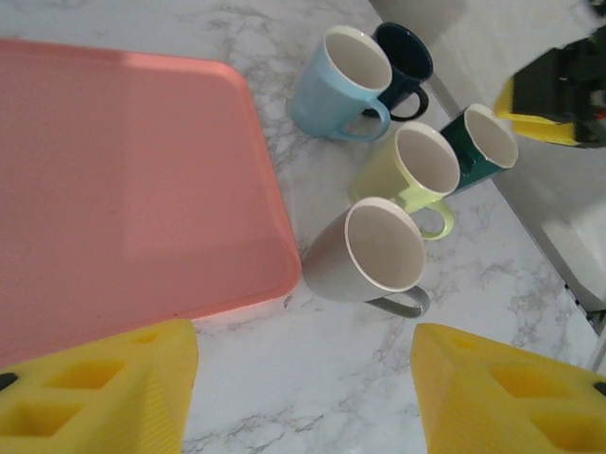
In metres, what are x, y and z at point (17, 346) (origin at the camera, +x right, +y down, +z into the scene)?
(-0.195, 0.082, 0.252)

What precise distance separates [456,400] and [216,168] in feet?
1.10

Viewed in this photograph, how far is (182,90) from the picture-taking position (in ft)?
1.27

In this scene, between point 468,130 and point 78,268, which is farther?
point 468,130

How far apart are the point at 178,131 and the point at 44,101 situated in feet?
0.37

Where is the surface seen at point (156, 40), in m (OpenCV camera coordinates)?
(-0.159, -0.203, 0.399)

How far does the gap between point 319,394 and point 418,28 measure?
2.062ft

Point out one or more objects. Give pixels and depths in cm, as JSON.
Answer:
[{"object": "grey mug", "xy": [374, 250], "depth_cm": 34.3}, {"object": "pink tray", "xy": [122, 188], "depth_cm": 32.3}]

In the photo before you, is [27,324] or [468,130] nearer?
[27,324]

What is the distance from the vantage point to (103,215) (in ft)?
1.01

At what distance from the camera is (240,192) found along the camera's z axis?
14.73 inches

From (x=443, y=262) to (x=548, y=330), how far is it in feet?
0.64

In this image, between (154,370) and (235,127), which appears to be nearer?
(154,370)

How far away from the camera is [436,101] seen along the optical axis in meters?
0.60

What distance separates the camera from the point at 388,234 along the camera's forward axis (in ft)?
1.10

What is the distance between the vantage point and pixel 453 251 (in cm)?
48.7

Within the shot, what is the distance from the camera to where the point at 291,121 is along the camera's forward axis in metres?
0.44

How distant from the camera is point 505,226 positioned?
0.56 meters
